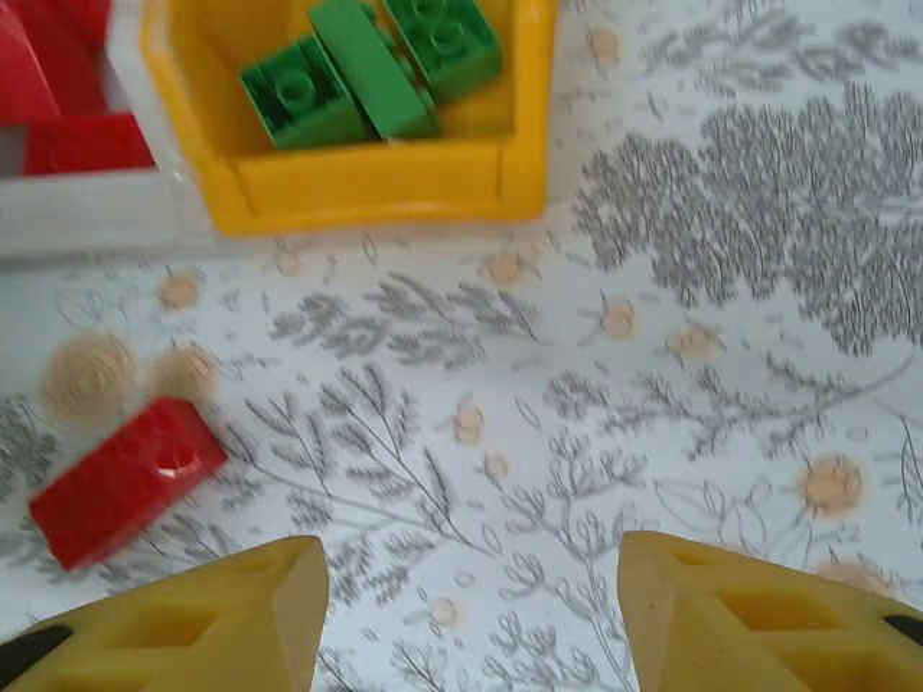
[request] A crop window starts centred on the image; to bring it closer to the white bin at 87,224, should it slide left or right?
(A) right
(B) left
[reply] (B)
[request] If the image centre were the origin and the x-axis pointed right, would the white bin at 87,224's x value be positive or negative?
(A) negative
(B) positive
[reply] (A)
